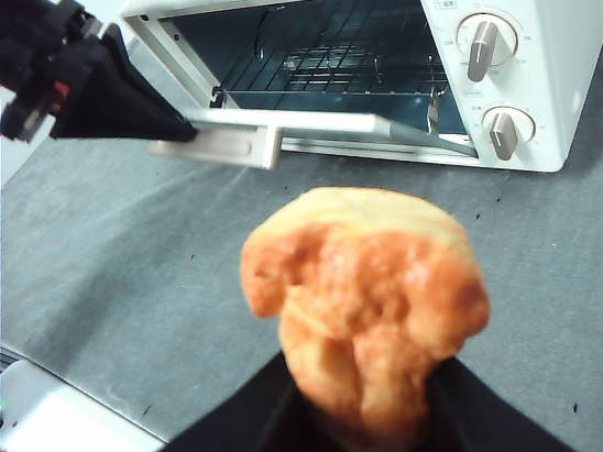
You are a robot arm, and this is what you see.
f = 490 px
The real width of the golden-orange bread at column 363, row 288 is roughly 3.9 centimeters.
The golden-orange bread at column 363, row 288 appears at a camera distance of 8.3 centimeters.
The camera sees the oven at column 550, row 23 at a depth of 28.2 centimeters.
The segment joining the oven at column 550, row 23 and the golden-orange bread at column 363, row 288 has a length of 25.8 centimeters.
